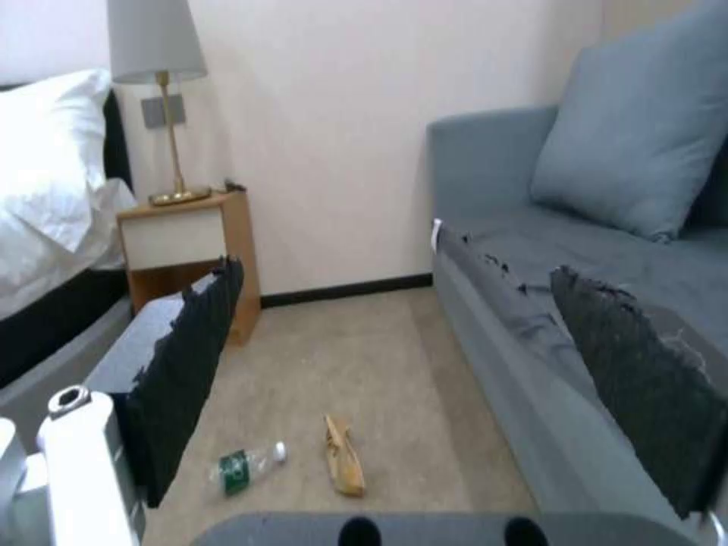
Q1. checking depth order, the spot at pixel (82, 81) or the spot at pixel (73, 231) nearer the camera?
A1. spot at pixel (73, 231)

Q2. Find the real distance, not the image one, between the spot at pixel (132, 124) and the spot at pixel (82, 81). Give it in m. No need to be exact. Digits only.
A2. 0.2

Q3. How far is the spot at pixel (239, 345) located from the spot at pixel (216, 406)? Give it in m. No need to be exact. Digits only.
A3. 0.3

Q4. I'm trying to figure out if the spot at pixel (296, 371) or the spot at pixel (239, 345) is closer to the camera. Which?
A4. spot at pixel (296, 371)

